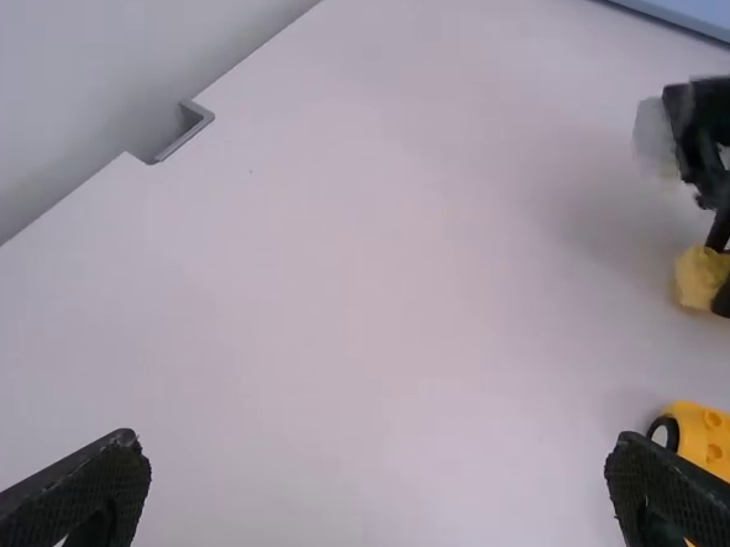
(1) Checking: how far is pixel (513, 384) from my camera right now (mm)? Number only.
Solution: 268
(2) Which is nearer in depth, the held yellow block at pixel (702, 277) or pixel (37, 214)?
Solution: held yellow block at pixel (702, 277)
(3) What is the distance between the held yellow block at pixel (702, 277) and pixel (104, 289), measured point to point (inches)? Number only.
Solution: 14.2
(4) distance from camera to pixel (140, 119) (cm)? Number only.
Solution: 38.7
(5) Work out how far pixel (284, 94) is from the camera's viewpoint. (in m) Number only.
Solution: 0.390
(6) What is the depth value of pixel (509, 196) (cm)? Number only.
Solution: 33.6
